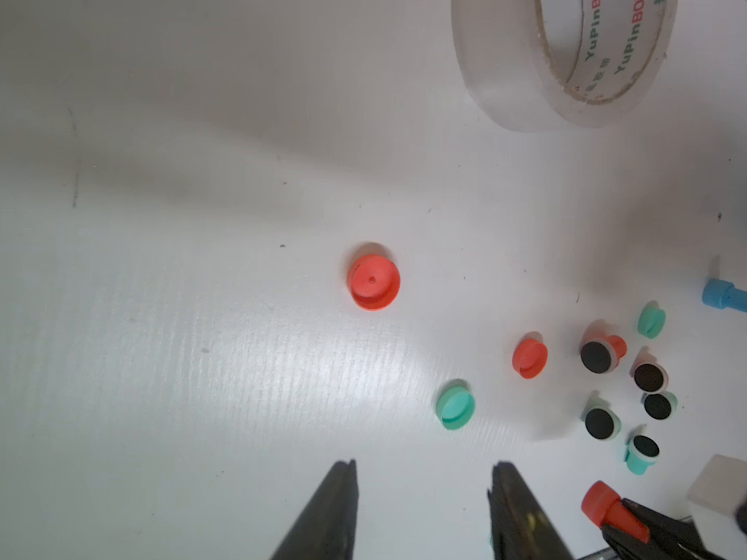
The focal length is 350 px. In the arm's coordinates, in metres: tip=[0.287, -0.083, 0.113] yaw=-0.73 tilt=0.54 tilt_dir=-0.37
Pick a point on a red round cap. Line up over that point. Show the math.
Red round cap: at (371, 278)
Spot straight below the gripper: (329, 335)
Offset right in the picture ≈ 0.022 m
Offset up in the picture ≈ 0.026 m
Picture right, in the arm's axes = (cos(yaw), sin(yaw)) = (cos(-0.73), sin(-0.73)) = (0.745, -0.667)
Picture up, in the arm's axes = (-sin(yaw), cos(yaw)) = (0.667, 0.745)
Move = offset right × picture right + offset up × picture up = 0.022 × (0.745, -0.667) + 0.026 × (0.667, 0.745) = (0.034, 0.005) m
Target = tip + move = (0.287, -0.083) + (0.034, 0.005) = (0.321, -0.078) m
Distance to move = √(0.034² + 0.005²) = 0.034 m
Lined up before moving (within 0.02 m)? 0.034 ≥ 0.02, so no
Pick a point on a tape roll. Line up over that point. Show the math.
Tape roll: at (560, 38)
Spot straight below the gripper: (329, 335)
Offset right in the picture ≈ 0.135 m
Offset up in the picture ≈ 0.141 m
Picture right, in the arm's axes = (cos(yaw), sin(yaw)) = (cos(-0.73), sin(-0.73)) = (0.745, -0.667)
Picture up, in the arm's axes = (-sin(yaw), cos(yaw)) = (0.667, 0.745)
Move = offset right × picture right + offset up × picture up = 0.135 × (0.745, -0.667) + 0.141 × (0.667, 0.745) = (0.195, 0.015) m
Target = tip + move = (0.287, -0.083) + (0.195, 0.015) = (0.482, -0.068) m
Distance to move = √(0.195² + 0.015²) = 0.196 m
Lined up before moving (within 0.02 m)? 0.196 ≥ 0.02, so no
